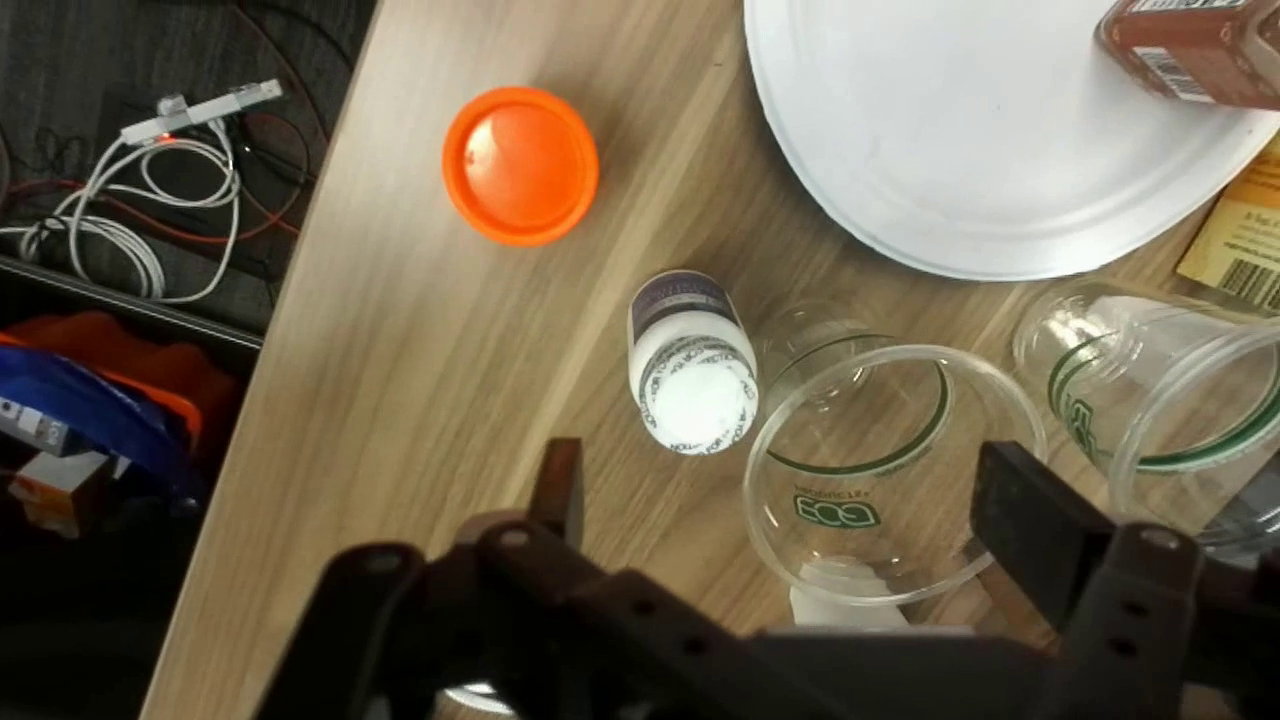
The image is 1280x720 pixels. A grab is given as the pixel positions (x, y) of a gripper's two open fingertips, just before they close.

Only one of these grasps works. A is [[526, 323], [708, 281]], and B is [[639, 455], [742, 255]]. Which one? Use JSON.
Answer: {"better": "B", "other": "slips"}

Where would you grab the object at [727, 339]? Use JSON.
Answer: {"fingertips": [[601, 379], [777, 343]]}

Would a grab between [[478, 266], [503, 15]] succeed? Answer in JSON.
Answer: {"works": true}

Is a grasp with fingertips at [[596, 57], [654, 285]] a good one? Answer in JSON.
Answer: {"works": false, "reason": "slips"}

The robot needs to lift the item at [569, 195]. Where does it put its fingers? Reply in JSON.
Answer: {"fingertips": [[446, 85], [606, 221]]}

